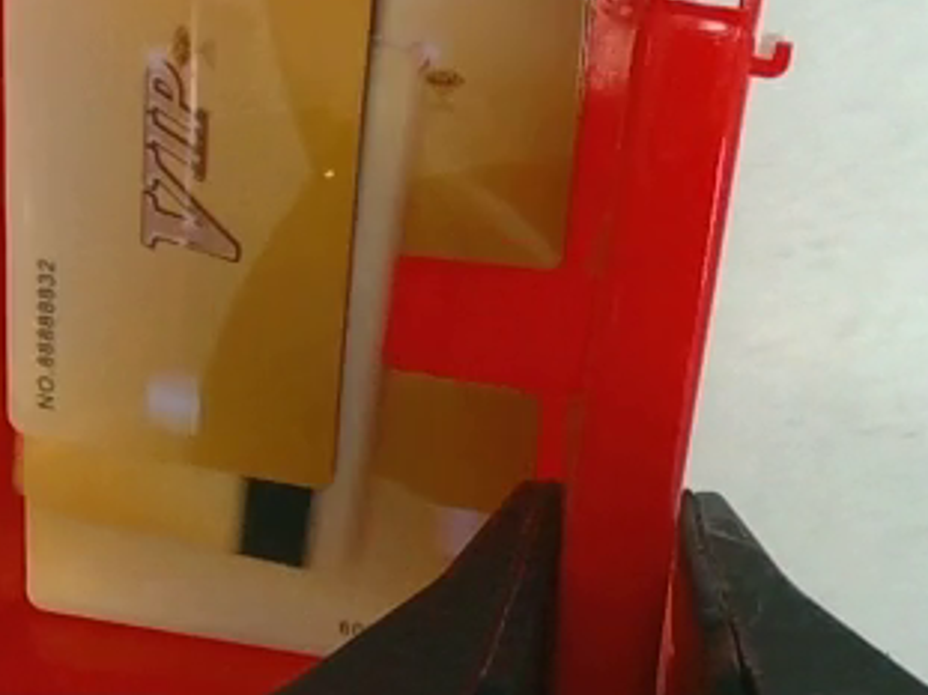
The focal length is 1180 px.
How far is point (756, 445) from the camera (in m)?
0.289
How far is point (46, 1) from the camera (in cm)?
16.4
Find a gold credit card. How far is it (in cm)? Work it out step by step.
Location: (189, 34)
Opposite edges: (8, 166), (356, 195)
Size in the image = √((356 − 8)² + (195 − 166)²) = 349 px
Real size ≈ 5.1 cm
Depth = focal length × real size / size in the image = 1180 × 5.1 / 349 = 17.2 cm
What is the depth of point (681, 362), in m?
0.107
